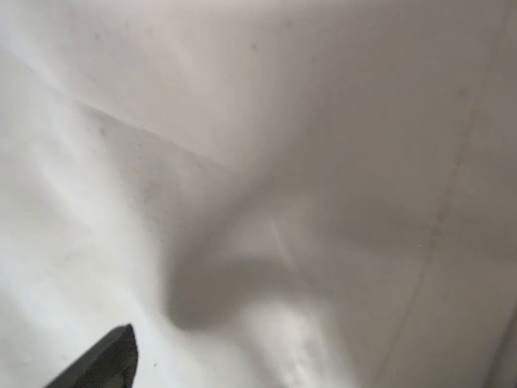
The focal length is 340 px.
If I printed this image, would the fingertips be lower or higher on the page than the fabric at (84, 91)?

Lower.

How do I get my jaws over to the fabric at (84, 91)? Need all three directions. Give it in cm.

Left by 6.5 centimetres, up by 5.6 centimetres, forward by 3.8 centimetres.

